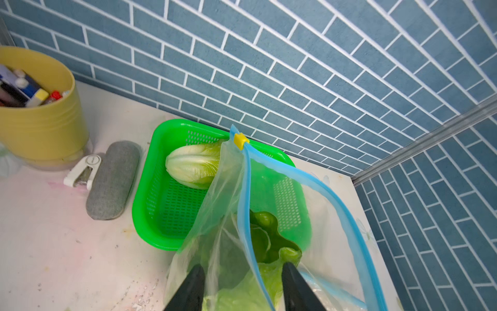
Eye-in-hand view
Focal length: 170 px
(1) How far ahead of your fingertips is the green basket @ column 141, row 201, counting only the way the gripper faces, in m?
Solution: 0.167 meters
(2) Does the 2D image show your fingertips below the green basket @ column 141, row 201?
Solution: yes
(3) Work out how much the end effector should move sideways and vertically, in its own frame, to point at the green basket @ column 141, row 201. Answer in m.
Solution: 0.164 meters left and 0.087 meters down
